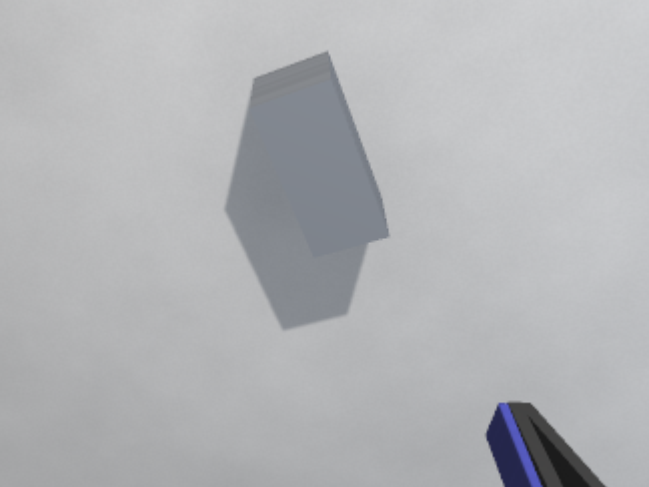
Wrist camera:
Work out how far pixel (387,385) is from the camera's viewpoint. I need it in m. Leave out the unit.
0.207

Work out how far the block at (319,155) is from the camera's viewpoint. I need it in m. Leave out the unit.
0.147

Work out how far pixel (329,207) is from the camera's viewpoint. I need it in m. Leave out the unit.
0.154

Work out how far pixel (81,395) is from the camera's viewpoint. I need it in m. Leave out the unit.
0.209

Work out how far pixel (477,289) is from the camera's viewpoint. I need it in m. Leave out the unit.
0.189

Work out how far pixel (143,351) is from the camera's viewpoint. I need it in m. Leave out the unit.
0.199

